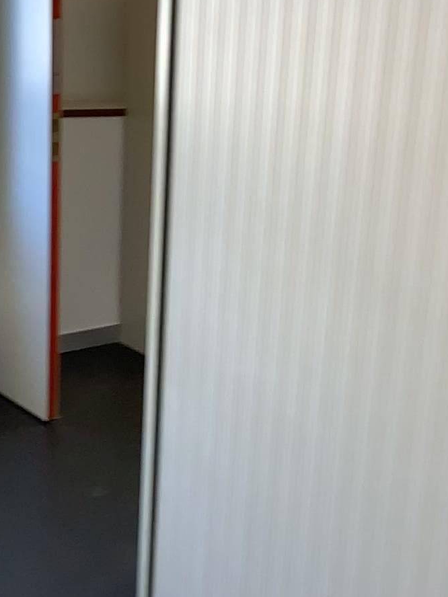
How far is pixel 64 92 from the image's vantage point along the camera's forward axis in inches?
174

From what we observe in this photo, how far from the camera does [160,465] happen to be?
2.23m

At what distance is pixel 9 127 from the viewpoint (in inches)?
143

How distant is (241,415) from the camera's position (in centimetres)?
198

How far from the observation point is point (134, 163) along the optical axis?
14.6 ft

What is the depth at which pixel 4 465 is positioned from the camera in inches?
135

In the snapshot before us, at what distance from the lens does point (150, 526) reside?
2.31 metres

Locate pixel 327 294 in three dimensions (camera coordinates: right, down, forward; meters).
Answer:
(0.17, -0.01, 1.74)

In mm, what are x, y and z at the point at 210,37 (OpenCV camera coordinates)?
(-23, -467, 1924)

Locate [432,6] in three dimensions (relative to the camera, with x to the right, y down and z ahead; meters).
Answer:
(0.29, -0.40, 1.48)

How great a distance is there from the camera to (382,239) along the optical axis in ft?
5.32

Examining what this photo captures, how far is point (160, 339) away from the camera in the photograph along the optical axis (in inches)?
86.3
